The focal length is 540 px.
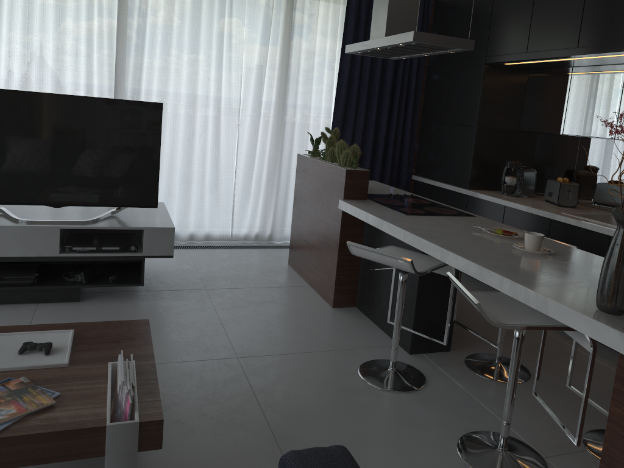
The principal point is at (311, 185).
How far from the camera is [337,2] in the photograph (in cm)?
515

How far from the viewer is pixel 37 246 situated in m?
3.22

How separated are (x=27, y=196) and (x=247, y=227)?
2.26 metres

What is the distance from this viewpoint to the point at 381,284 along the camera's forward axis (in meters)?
3.43

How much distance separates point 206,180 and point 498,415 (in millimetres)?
3349

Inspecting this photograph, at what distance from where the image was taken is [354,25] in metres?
5.19

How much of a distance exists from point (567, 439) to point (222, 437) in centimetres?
150

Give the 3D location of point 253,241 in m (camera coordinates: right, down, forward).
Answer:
(-0.58, 0.55, 5.34)

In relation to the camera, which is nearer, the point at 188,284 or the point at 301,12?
the point at 188,284

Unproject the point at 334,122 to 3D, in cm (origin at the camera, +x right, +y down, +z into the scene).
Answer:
(23, -62, 532)

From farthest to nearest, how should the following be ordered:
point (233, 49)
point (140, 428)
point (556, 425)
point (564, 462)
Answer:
point (233, 49), point (556, 425), point (564, 462), point (140, 428)

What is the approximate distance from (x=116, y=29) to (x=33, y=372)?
343cm

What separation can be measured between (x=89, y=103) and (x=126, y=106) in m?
0.22

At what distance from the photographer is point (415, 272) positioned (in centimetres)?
244

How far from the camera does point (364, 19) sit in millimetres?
5227

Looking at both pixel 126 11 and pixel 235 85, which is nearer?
pixel 126 11

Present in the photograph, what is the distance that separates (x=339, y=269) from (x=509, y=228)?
45.6 inches

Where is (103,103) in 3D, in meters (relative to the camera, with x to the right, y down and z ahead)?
(-1.32, -0.52, 3.41)

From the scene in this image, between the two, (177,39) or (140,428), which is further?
(177,39)

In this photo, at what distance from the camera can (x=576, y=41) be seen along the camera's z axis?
3.72 metres

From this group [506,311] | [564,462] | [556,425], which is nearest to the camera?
[506,311]

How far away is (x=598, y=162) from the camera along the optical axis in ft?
14.2

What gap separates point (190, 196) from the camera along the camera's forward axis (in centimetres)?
500
